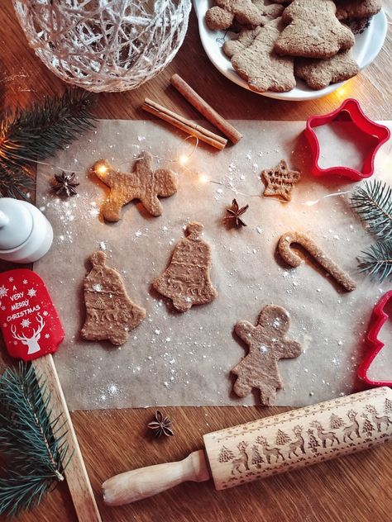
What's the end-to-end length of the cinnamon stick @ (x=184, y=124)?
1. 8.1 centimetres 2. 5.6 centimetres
1. 8.1 centimetres
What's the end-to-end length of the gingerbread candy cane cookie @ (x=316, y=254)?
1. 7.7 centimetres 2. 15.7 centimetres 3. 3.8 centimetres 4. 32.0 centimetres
1. 7.7 centimetres
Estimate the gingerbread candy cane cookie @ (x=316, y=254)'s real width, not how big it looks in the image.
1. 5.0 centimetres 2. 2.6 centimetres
2. 2.6 centimetres
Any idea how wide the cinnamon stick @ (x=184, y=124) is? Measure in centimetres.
1.0 centimetres
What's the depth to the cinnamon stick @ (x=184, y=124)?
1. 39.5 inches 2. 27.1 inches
2. 27.1 inches
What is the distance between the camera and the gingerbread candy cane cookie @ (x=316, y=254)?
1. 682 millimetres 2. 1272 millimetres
1. 682 millimetres
